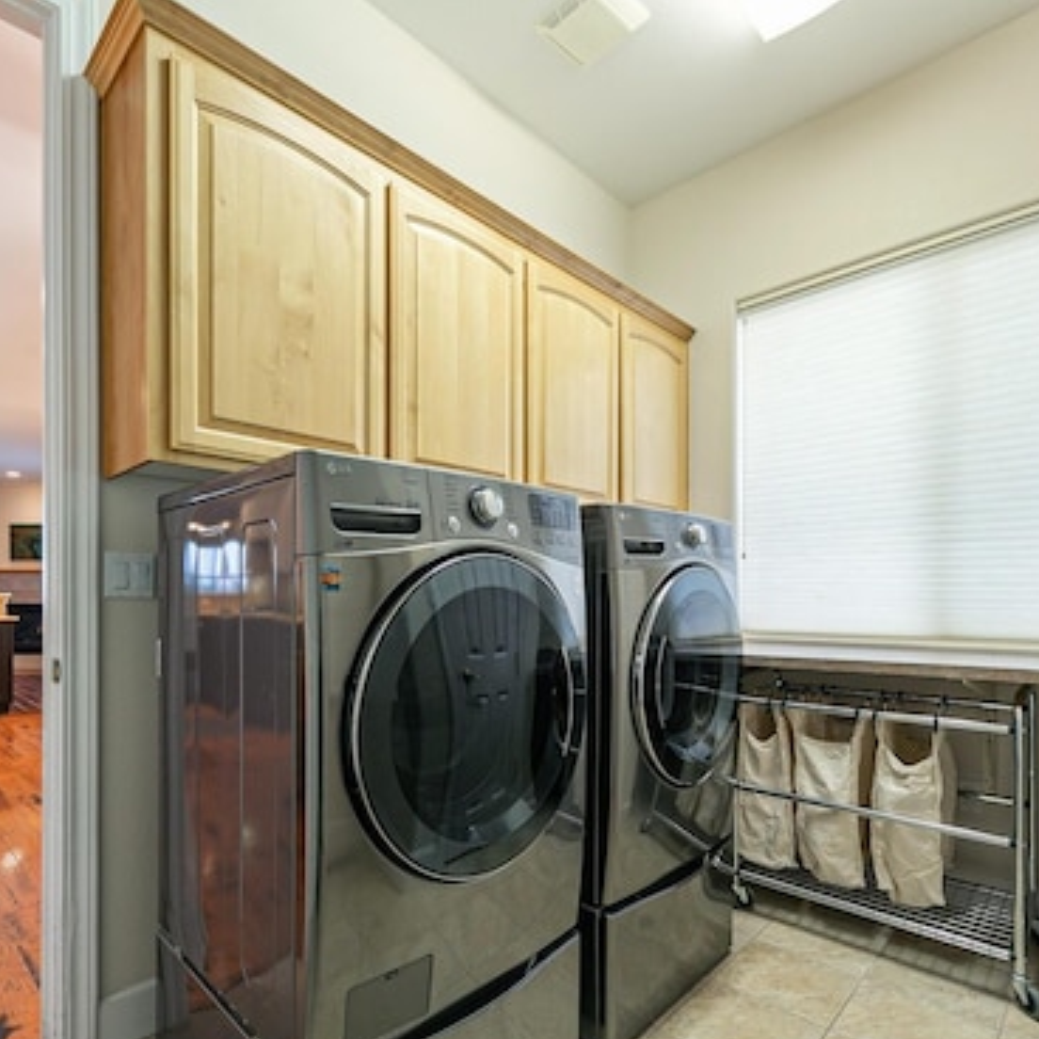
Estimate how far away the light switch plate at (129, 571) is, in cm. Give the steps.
Opposite edges: (102, 574), (155, 574)
Physical size ≈ 12.4 cm
Size in pixels = 155 - 102 = 53 px
Focal length ≈ 680 px
Depth = focal length * physical size / size in pixels = 680 * 12.4 / 53 = 159.1 cm
